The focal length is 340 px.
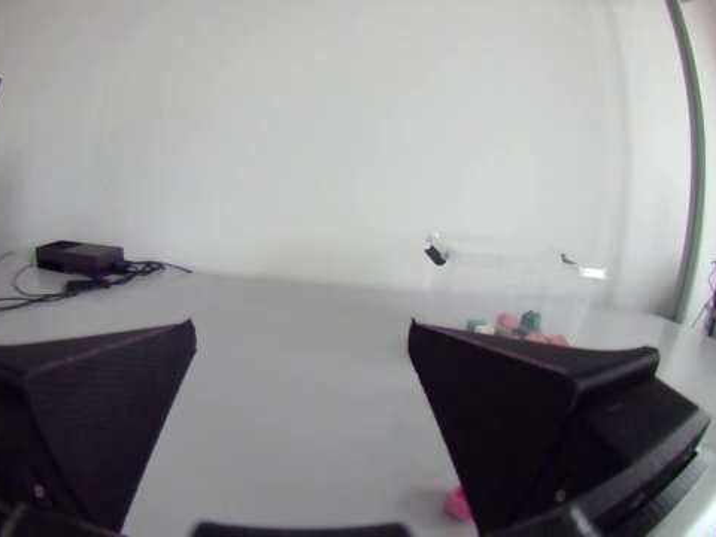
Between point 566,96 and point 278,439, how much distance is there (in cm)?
104.8

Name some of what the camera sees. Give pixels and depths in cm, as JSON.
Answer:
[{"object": "container", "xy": [516, 276], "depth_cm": 42.0}]

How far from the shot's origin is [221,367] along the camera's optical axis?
0.409m

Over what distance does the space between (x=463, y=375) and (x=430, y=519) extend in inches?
9.39

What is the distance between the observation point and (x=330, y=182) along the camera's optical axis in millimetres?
759

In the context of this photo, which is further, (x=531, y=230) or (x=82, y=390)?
(x=531, y=230)

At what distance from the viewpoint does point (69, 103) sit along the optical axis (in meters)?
0.617

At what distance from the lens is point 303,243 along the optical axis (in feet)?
2.589

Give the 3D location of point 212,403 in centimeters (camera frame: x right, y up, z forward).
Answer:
(-15.7, -15.6, 33.4)

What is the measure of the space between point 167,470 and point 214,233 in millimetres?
630

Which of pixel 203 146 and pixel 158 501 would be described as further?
pixel 203 146

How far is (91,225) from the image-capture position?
71.9cm

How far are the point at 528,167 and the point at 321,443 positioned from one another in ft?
2.673

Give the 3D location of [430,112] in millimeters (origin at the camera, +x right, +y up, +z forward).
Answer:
(184, 365, 737)

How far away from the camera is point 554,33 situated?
0.696m

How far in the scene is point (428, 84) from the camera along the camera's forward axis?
71.9 cm

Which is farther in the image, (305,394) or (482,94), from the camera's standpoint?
(482,94)

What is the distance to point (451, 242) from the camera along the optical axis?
0.579m
